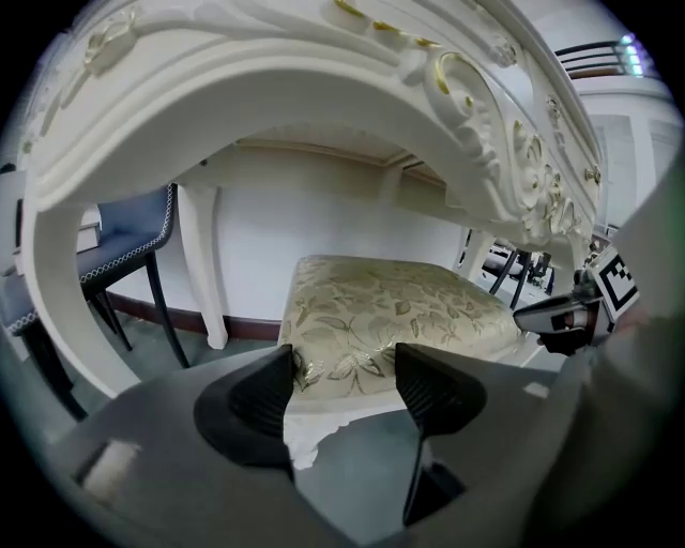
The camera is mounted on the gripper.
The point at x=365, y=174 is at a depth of 0.402 m.
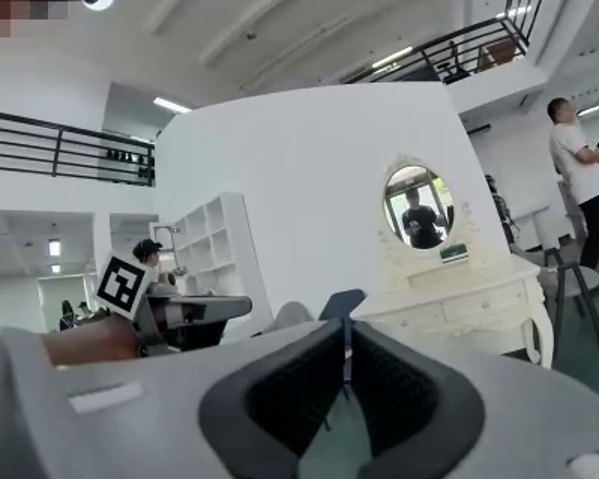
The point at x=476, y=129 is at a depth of 2.665 m.
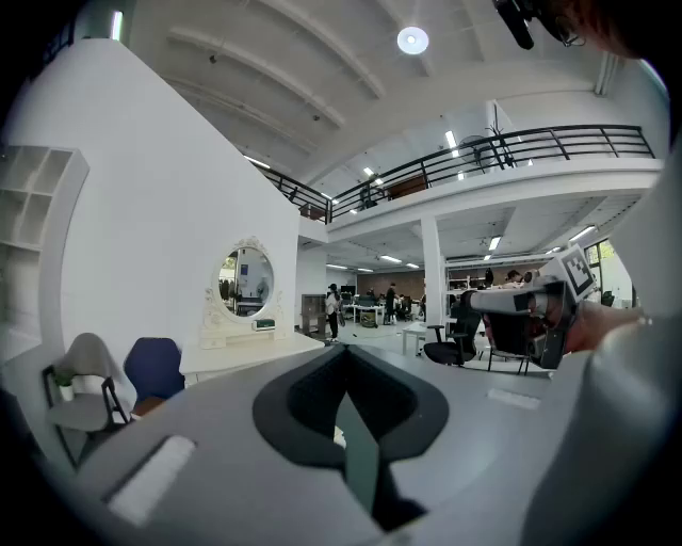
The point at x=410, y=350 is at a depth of 3.096 m.
